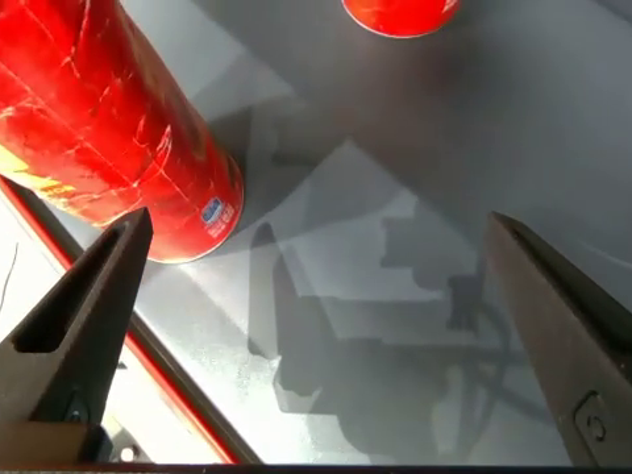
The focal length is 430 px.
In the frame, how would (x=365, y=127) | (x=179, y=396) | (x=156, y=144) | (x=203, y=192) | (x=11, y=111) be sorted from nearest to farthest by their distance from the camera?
(x=11, y=111)
(x=156, y=144)
(x=203, y=192)
(x=179, y=396)
(x=365, y=127)

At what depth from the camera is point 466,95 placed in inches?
9.90

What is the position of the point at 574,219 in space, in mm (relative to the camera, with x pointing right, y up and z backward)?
(134, 9, -231)

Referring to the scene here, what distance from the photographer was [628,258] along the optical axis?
8.84 inches

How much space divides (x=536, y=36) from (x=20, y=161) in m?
0.28

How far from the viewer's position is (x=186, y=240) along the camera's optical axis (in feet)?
0.61

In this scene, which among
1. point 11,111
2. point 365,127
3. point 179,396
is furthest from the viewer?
point 365,127

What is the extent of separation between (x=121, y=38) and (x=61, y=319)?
61 mm

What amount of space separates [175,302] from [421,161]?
0.15 metres

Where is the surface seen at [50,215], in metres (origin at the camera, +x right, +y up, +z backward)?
(-0.145, 0.012, -0.226)

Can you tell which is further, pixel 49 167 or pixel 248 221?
pixel 248 221

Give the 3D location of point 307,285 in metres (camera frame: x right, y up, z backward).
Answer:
(-0.005, -0.024, -0.218)

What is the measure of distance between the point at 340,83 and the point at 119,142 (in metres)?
0.17

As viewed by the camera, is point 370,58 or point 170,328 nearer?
point 170,328

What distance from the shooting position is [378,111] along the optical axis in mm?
248

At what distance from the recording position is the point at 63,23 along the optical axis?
0.246ft

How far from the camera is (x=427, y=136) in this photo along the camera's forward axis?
0.800ft

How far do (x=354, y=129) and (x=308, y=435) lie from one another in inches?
6.35

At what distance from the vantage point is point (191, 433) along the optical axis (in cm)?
19.9

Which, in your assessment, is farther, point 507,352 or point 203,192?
point 507,352

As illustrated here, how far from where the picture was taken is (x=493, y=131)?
9.65 inches

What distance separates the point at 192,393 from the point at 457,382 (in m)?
0.13

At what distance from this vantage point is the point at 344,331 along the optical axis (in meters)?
0.21
